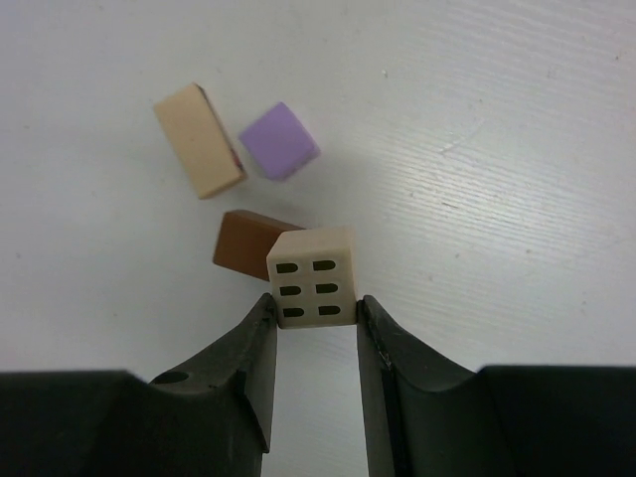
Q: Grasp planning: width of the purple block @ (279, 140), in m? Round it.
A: Just about 0.03 m.
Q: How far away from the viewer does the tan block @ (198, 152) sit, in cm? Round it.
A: Roughly 22 cm from the viewpoint.
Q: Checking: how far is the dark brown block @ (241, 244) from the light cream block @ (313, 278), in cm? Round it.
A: It's about 8 cm.
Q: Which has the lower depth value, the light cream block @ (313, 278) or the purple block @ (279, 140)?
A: Pretty sure it's the light cream block.
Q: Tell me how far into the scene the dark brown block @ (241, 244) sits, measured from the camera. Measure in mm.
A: Around 210 mm.
